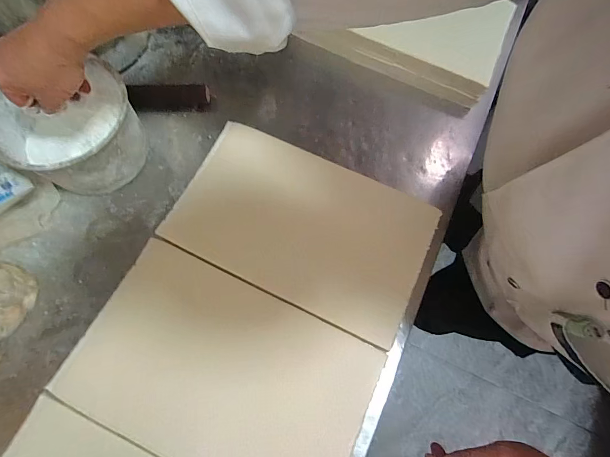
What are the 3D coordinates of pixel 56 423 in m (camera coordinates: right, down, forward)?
(-0.255, 0.200, 0.337)

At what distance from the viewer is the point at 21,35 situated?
278mm

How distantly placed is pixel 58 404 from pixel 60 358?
52 millimetres

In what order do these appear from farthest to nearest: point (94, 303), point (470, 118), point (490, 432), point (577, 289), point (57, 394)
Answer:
point (490, 432) > point (470, 118) > point (94, 303) > point (57, 394) > point (577, 289)

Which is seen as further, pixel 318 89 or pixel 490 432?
pixel 490 432

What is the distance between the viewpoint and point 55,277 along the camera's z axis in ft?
1.328

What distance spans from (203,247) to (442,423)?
1.091 metres

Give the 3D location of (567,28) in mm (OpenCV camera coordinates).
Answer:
(143, -109, 180)

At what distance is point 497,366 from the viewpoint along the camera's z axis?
1.132 m

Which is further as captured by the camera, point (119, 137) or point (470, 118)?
point (470, 118)

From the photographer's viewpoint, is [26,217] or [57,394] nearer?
[57,394]

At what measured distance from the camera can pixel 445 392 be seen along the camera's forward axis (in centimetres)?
111.8

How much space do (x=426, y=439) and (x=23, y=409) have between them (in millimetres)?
1100

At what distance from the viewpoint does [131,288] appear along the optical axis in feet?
1.275

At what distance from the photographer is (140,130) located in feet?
1.414

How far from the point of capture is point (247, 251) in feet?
1.332

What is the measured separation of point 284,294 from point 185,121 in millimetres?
296

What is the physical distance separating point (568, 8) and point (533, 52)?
1.29 inches

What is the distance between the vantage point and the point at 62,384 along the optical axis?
0.349 meters

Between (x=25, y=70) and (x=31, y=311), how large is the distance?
0.877 ft

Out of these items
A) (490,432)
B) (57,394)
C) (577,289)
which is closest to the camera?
(577,289)

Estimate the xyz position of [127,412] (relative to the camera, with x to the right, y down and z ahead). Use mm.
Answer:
(-188, 194, 347)

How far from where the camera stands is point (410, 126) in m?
0.502
